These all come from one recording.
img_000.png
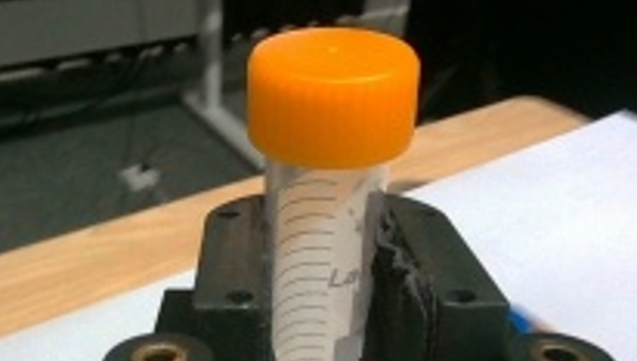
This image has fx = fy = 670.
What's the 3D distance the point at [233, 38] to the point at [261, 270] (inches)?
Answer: Approx. 95 inches
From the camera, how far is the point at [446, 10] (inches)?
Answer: Approx. 59 inches
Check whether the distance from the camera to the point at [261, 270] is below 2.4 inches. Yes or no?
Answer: No
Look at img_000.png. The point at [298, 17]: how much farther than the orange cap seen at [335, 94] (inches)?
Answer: Approx. 98 inches
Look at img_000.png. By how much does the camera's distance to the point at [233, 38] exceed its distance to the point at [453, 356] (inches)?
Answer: Approx. 93 inches
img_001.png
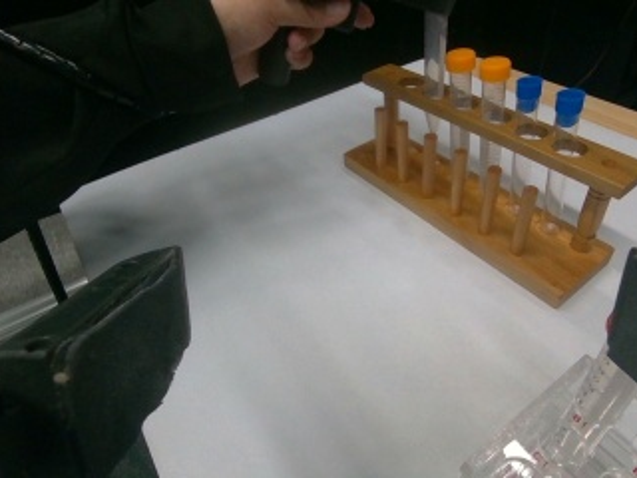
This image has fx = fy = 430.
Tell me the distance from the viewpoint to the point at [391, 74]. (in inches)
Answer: Approx. 15 inches
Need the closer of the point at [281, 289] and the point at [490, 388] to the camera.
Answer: The point at [490, 388]
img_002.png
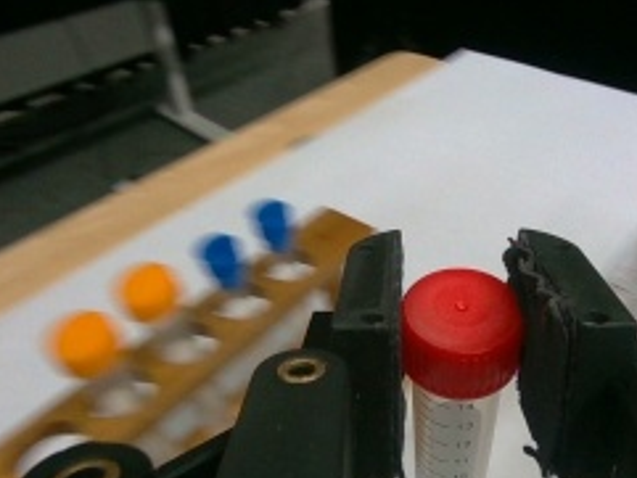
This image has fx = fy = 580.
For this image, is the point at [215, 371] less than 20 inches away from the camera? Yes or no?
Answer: Yes
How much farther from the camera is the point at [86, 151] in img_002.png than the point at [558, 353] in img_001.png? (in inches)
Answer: 64 inches
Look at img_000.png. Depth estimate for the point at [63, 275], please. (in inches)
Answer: Approx. 16 inches
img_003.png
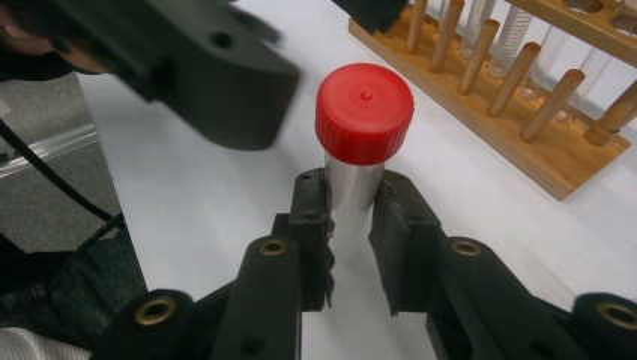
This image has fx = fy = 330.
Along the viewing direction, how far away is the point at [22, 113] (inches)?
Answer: Approx. 46 inches
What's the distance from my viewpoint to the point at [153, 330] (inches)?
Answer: Approx. 2 inches
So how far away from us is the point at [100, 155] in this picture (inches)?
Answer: Approx. 43 inches
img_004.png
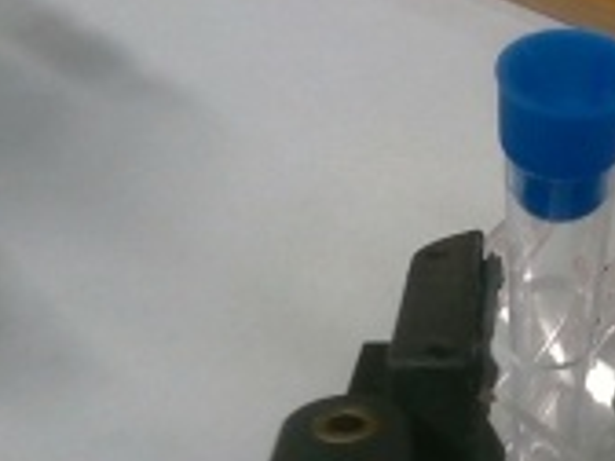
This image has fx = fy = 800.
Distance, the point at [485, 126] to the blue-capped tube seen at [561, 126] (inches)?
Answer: Approx. 7 inches
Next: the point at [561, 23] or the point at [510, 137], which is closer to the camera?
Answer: The point at [510, 137]
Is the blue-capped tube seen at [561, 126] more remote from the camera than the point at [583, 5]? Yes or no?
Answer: No
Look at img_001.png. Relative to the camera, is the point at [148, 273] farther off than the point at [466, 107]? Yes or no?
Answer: No
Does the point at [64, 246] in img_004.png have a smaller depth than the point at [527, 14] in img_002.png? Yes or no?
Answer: Yes
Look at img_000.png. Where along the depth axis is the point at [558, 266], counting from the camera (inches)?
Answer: Approx. 17 inches
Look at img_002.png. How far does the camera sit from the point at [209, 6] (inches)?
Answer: Approx. 93 inches
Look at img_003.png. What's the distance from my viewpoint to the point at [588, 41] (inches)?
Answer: Approx. 7 inches
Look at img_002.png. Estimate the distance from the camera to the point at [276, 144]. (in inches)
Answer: Approx. 23 inches
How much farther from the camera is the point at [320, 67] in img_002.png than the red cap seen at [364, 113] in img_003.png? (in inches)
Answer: 86 inches
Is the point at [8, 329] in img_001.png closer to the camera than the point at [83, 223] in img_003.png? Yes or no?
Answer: No
